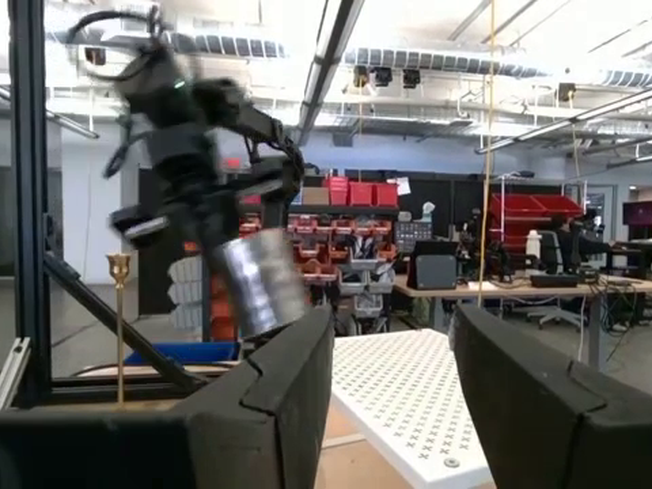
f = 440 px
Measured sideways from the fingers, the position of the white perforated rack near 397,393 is 3 centimeters right.
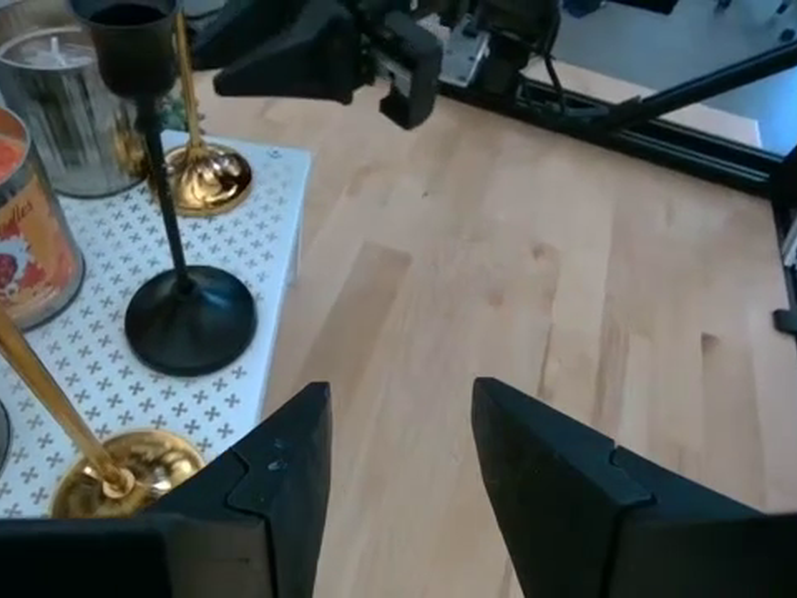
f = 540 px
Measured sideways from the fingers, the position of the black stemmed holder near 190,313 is 9 centimeters left.
